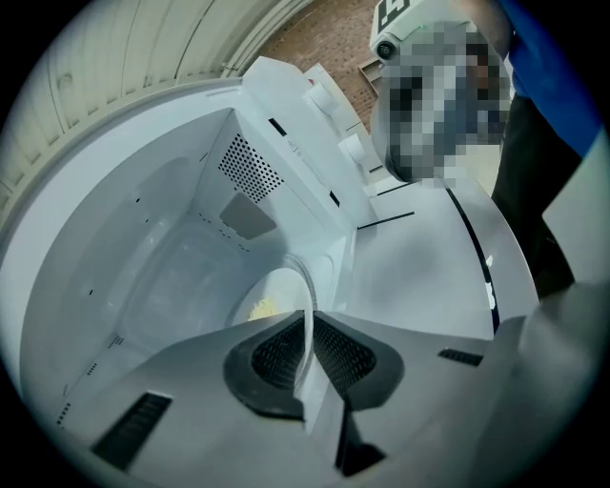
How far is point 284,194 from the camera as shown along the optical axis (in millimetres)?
153

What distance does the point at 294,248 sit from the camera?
8.96 inches

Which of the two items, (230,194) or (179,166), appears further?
(230,194)

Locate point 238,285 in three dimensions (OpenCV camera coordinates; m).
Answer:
(-0.151, 0.099, 0.303)

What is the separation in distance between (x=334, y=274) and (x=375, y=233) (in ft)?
0.346

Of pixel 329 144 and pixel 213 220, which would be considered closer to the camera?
pixel 329 144

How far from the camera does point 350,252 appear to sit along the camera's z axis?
0.574 ft

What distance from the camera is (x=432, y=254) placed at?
0.437 feet

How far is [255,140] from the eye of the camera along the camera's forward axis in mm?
108

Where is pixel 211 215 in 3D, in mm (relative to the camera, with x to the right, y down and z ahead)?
(-174, -48, 237)

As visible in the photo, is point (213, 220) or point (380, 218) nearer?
point (380, 218)

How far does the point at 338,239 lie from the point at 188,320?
0.323 meters

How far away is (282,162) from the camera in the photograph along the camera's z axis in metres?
0.121

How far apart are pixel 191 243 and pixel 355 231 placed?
31.2 cm

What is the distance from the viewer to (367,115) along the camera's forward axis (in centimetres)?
154.7

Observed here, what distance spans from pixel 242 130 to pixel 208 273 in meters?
0.283

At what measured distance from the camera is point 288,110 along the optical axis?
0.369ft

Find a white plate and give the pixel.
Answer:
(279, 286)
